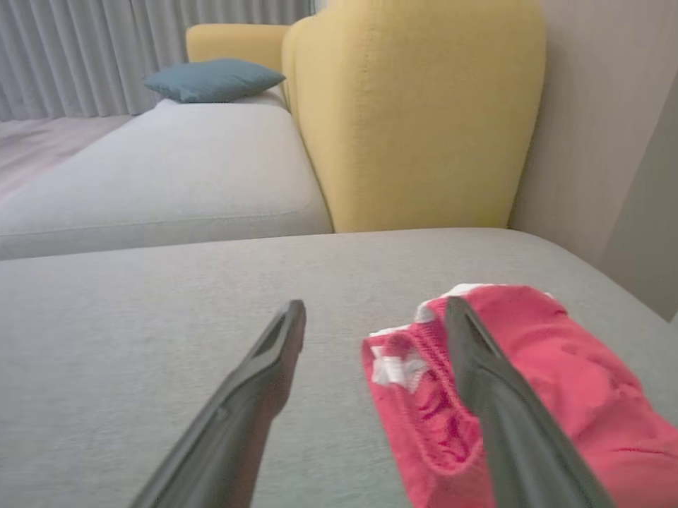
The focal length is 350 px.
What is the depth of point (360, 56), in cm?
45.0
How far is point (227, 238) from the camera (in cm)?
56.2
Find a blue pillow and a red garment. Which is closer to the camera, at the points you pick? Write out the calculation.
Blue pillow: pixel (224, 80), depth ≈ 143.2 cm
Red garment: pixel (641, 459), depth ≈ 15.7 cm
Compare the depths: 15.7 < 143.2
Closer: red garment
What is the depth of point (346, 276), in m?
0.340
